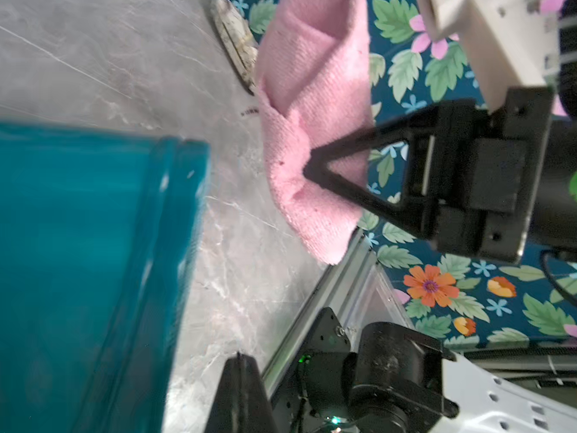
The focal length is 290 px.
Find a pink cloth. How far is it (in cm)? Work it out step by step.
Position in the image: (315, 83)
Edge pixels: (259, 114), (371, 109)
Span in the image = sqrt((371 - 259)**2 + (114 - 109)**2) = 112 px
True span ~ 7.0 cm
Depth = focal length * true span / span in the image = 290 * 7.0 / 112 = 18.1 cm
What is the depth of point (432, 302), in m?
0.583
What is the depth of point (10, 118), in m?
0.237
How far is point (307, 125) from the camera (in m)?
0.182
